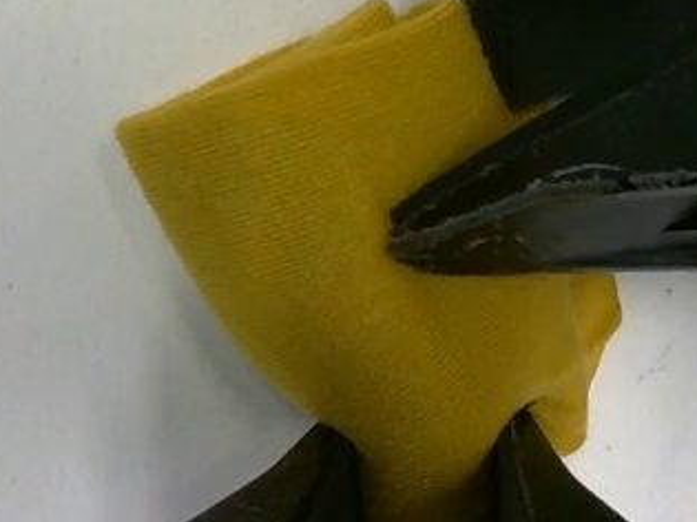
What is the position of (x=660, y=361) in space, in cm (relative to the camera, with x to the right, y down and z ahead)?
(6.2, 2.0, 16.6)

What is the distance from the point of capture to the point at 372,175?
10.7 centimetres

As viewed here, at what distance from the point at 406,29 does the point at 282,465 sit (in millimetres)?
57

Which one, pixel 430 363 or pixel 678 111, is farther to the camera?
pixel 430 363

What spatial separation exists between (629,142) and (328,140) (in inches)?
1.39

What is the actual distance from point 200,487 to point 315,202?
0.07 m

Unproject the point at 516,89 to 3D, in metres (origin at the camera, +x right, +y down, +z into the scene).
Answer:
(0.025, -0.025, 0.127)

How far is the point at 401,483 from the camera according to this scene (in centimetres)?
12.0

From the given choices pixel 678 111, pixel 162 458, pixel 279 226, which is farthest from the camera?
pixel 162 458

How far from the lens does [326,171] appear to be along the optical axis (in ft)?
0.34

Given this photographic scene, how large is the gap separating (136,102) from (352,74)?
43 millimetres

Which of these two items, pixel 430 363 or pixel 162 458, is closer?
pixel 430 363

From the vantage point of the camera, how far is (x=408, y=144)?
0.360 feet

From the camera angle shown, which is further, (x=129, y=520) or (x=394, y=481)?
(x=129, y=520)

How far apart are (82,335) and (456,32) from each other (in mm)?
75

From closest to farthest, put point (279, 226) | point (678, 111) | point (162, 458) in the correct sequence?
1. point (678, 111)
2. point (279, 226)
3. point (162, 458)

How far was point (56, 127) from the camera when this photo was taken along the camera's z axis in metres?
0.13

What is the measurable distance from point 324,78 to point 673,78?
4.0 cm

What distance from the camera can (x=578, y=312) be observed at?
0.447 ft

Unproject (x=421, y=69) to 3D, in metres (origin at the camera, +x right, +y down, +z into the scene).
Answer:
(0.009, -0.024, 0.110)

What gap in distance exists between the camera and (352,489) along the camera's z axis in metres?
0.12

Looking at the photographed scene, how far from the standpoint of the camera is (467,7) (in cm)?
11.6

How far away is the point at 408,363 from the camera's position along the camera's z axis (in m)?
0.11
